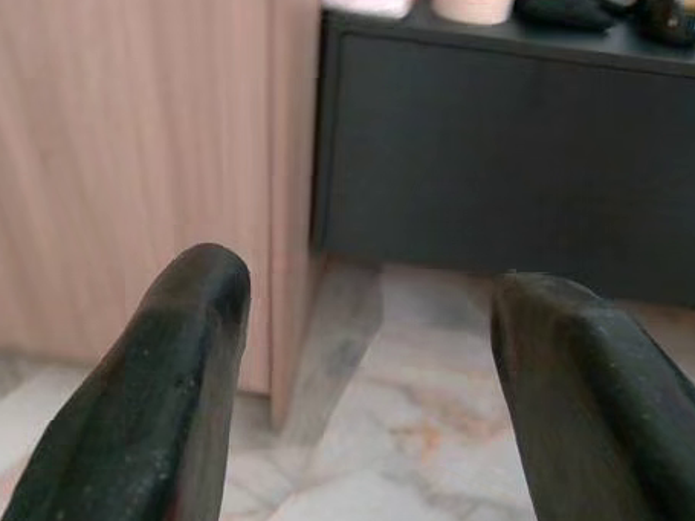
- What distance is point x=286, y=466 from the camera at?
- About 88.1 centimetres.
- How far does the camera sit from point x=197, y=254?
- Somewhere near 10.1 centimetres.
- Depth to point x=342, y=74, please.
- Roughly 72.1 centimetres from the viewpoint.
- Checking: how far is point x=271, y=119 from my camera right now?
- Around 58.3 centimetres.
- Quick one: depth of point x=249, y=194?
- Roughly 64.2 centimetres from the viewpoint.
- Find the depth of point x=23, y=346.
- Roughly 87.1 centimetres.
